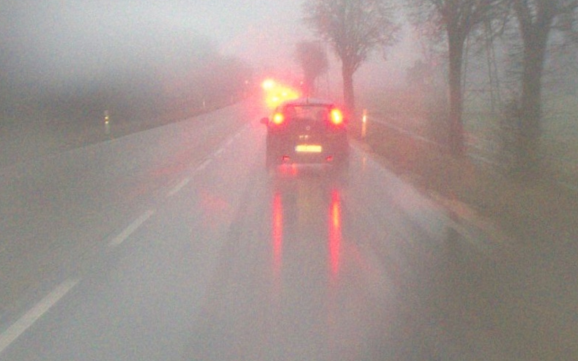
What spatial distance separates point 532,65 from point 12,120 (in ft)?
73.2

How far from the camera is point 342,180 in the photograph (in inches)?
885

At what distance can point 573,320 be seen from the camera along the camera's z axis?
8.52 metres

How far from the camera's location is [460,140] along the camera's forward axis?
38799 mm

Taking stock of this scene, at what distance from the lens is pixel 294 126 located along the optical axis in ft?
73.8

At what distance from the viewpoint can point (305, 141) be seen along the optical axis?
73.7ft

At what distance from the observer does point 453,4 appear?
38.8 metres

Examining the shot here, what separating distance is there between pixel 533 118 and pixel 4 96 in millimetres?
24768

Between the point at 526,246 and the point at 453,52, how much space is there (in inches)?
1040

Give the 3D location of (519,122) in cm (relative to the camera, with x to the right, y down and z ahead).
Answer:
(535, -128, 2738)

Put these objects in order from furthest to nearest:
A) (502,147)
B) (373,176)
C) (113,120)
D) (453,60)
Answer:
(113,120)
(453,60)
(502,147)
(373,176)

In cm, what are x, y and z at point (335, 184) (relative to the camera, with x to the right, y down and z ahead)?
(87, 7, 2248)

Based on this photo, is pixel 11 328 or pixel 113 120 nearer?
pixel 11 328

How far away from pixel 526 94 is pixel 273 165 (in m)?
7.94

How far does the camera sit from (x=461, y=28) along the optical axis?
38.7m

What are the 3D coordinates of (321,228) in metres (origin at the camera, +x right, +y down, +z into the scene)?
(0.61, 0.85, 22.59)

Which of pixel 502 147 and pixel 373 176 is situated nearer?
pixel 373 176

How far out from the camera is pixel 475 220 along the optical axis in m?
15.6

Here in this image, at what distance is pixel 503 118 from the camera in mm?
27469

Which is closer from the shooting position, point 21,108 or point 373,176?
point 373,176

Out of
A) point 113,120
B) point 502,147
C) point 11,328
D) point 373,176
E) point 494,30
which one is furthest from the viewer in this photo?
point 113,120

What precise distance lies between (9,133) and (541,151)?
22432mm

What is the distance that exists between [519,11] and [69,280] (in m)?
19.2
